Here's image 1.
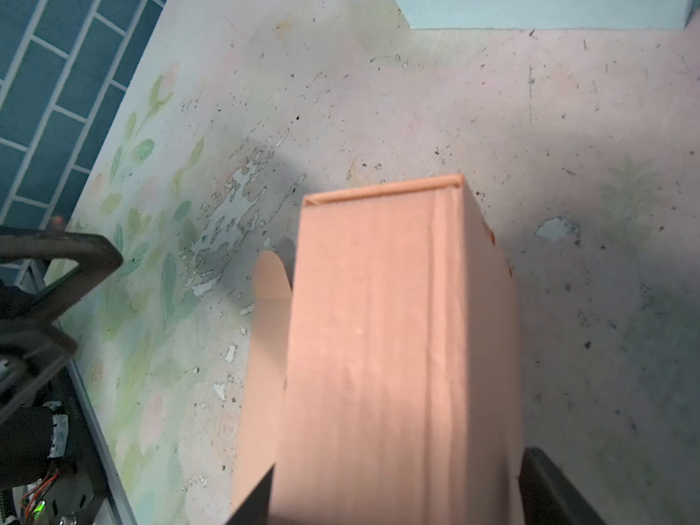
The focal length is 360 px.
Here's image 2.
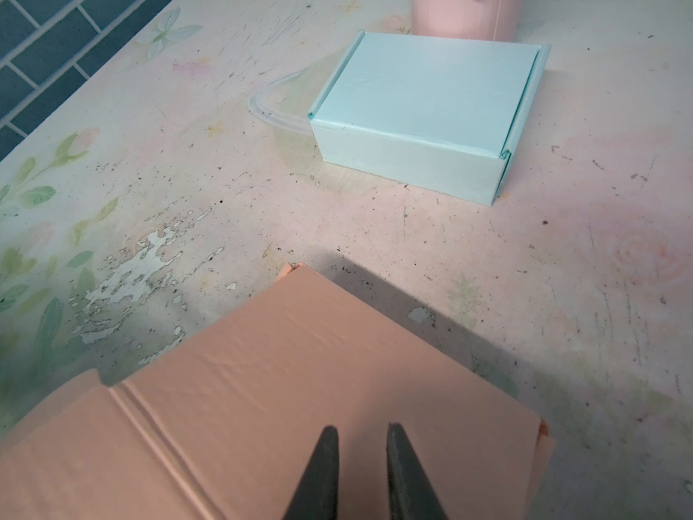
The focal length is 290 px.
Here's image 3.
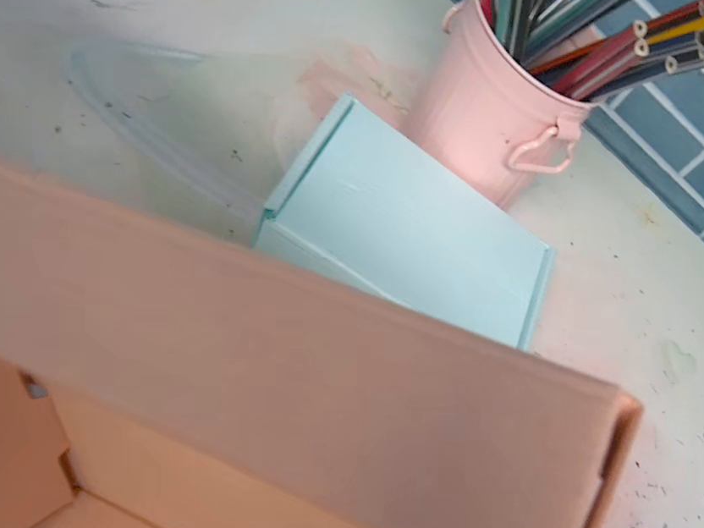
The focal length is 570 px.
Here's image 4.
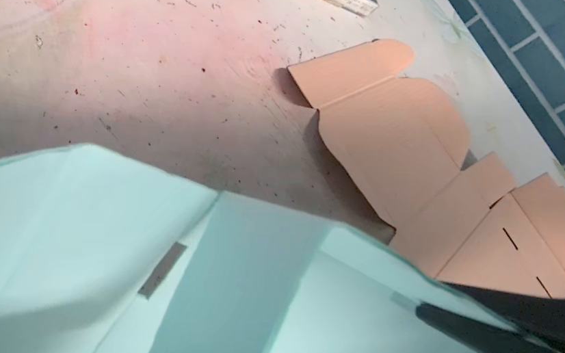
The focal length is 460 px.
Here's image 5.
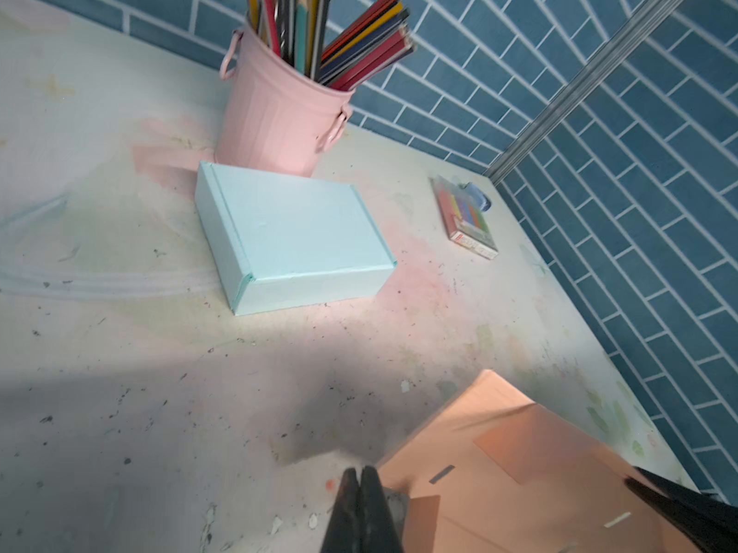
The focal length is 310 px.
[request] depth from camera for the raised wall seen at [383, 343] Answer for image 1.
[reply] Roughly 7.1 cm.
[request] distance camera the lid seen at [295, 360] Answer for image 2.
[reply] The depth is 12.7 cm.
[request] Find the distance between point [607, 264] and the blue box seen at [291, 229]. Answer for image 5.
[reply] 71.9 cm or so.
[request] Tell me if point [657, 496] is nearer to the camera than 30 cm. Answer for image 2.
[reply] Yes.
